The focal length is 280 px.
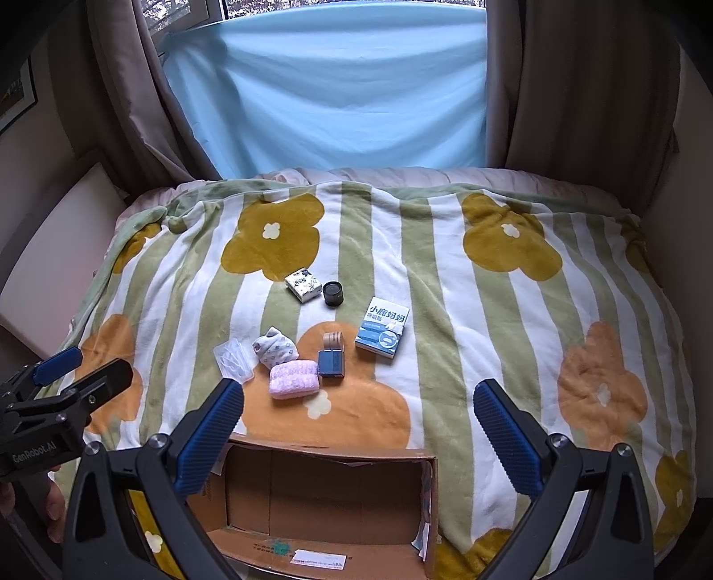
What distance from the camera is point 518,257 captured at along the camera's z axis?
50.3 cm

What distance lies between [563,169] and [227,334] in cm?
109.2

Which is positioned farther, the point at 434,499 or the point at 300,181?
the point at 300,181

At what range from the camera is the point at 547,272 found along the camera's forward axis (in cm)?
47.3

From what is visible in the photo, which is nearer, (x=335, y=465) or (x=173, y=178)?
(x=335, y=465)

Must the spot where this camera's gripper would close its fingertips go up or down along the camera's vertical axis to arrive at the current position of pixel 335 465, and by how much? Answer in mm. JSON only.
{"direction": "down", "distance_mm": 190}

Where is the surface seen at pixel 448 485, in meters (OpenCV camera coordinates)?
(0.124, 0.243, 0.298)

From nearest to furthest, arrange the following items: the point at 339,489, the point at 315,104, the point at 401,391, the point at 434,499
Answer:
the point at 434,499, the point at 339,489, the point at 401,391, the point at 315,104

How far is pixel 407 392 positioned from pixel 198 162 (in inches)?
42.04

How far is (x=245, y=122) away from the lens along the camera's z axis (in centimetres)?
78.1

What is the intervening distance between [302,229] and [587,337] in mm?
652

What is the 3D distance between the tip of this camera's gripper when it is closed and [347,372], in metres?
0.32

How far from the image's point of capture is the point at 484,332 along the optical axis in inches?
17.19

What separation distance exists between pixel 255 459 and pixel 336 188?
62.0cm

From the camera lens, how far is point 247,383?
44.0cm

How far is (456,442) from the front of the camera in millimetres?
331

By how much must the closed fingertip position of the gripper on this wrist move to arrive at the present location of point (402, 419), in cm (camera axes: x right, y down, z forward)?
(6.6, 12.9, 24.1)

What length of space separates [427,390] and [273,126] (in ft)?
3.16

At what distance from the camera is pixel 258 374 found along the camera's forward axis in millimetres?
450

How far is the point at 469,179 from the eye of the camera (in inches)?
26.76

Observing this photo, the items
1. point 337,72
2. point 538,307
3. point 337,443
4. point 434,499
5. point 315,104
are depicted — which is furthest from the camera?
point 315,104

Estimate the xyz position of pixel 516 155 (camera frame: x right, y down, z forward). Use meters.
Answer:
(0.513, -0.482, 0.668)

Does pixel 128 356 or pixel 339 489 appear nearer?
pixel 339 489

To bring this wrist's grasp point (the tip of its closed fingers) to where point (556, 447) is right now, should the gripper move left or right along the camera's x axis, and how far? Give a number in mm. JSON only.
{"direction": "right", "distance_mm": 61}

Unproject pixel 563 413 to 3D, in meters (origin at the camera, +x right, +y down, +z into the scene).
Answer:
(0.349, 0.182, 0.336)

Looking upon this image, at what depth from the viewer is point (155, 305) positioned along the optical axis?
0.49 m

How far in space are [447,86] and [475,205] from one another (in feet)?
1.59
